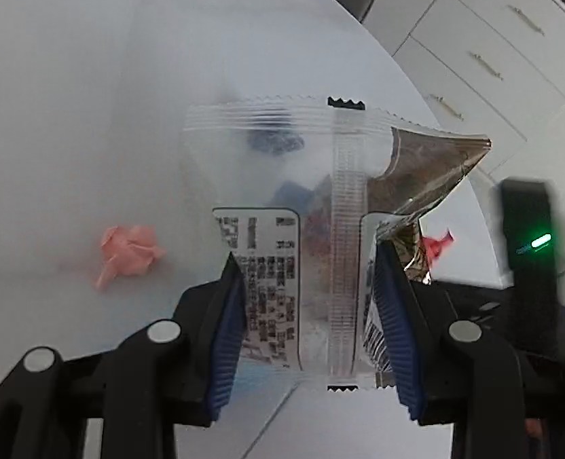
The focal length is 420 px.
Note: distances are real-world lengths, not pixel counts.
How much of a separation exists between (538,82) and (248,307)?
1998mm

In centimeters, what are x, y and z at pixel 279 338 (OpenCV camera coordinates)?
(-0.1, 3.2, 11.9)

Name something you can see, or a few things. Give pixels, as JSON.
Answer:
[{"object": "clear wrapper", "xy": [299, 216]}]

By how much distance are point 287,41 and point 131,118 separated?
27.7 centimetres

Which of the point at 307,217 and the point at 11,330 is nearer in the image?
the point at 307,217

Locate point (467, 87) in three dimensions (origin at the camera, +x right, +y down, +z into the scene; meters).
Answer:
(0.894, -0.661, 1.791)

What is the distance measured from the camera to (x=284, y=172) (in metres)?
0.113

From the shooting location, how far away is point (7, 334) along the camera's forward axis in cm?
23.0

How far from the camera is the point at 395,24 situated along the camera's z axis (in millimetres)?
1781

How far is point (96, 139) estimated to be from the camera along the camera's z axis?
1.088 feet

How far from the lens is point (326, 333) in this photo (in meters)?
0.116

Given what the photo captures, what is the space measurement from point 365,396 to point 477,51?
1829mm

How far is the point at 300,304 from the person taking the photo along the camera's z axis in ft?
0.376

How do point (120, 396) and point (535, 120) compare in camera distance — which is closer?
point (120, 396)

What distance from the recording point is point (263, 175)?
0.114m

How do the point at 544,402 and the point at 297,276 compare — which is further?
the point at 297,276

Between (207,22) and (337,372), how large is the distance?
48.0 centimetres

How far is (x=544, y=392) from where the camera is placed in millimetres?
67
